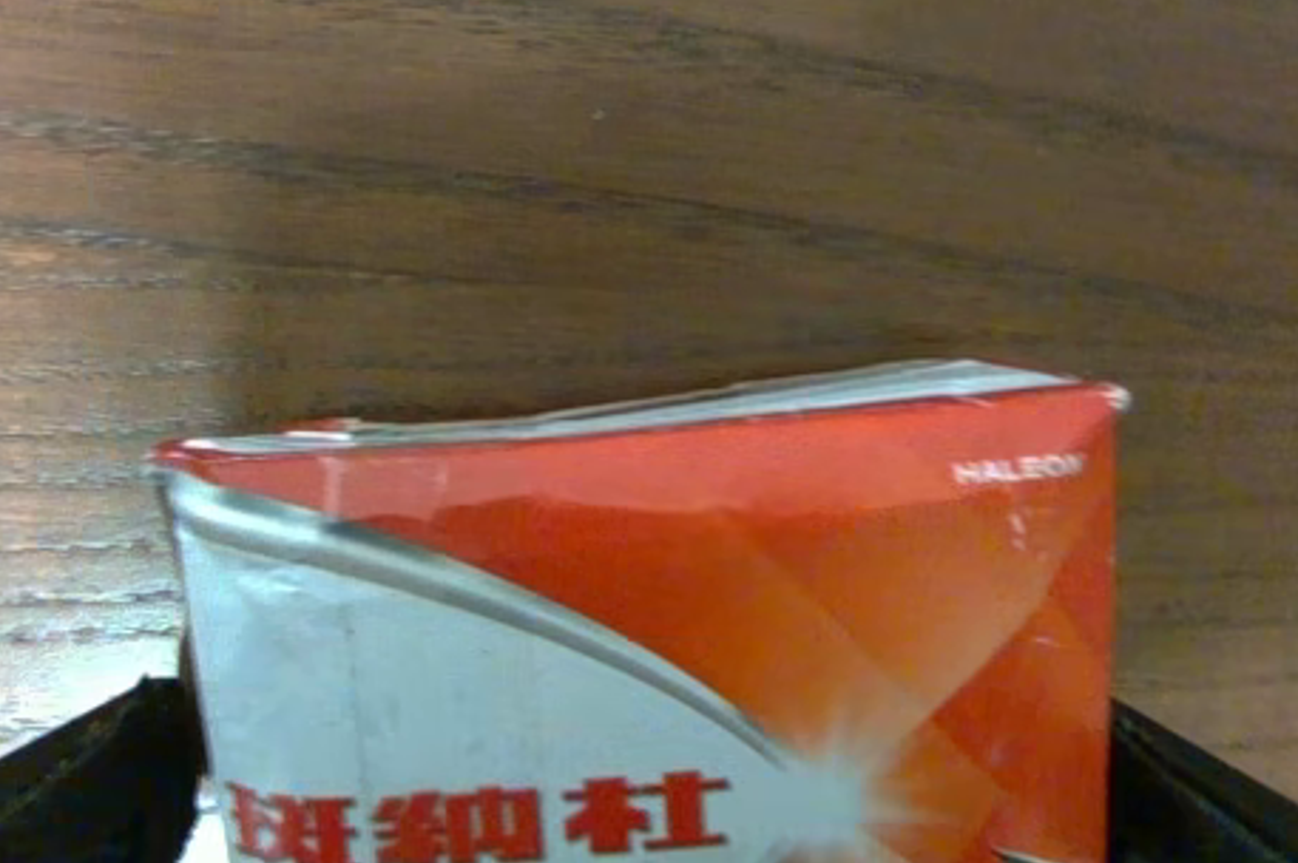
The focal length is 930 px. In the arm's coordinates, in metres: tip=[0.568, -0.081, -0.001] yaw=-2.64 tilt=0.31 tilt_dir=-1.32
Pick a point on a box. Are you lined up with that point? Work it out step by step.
Box: at (649, 657)
Where the gripper would land: (617, 760)
Gap right in the picture ≈ 0.000 m
Gap up in the picture ≈ 0.021 m
Picture right, in the arm's axes = (cos(yaw), sin(yaw)) = (cos(-2.64), sin(-2.64)) = (-0.877, -0.481)
Picture up, in the arm's axes = (-sin(yaw), cos(yaw)) = (0.481, -0.877)
Move = gap right × picture right + gap up × picture up = 0.000 × (-0.877, -0.481) + 0.021 × (0.481, -0.877) = (0.010, -0.018) m
Goal = tip + move = (0.568, -0.081) + (0.010, -0.018) = (0.578, -0.099) m
Length of the move = √(0.010² + (-0.018)²) = 0.021 m
Lined up (within 0.02 m)? 0.021 ≥ 0.02, so no
